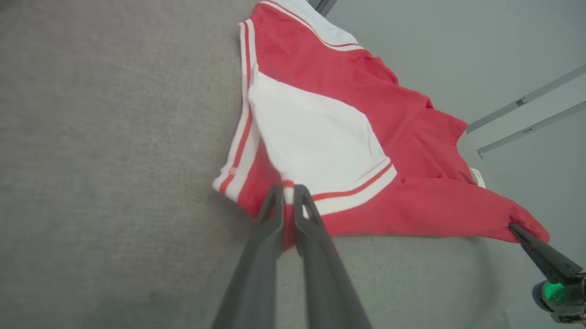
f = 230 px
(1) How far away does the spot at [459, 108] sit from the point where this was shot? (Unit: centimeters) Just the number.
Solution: 94
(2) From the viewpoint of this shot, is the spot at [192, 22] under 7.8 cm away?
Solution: no
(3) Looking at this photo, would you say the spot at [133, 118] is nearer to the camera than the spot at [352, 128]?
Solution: yes
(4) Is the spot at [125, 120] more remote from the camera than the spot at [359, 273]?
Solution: no
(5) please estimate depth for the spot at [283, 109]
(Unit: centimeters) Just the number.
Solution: 17
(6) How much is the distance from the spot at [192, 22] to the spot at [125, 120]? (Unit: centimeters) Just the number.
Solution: 11
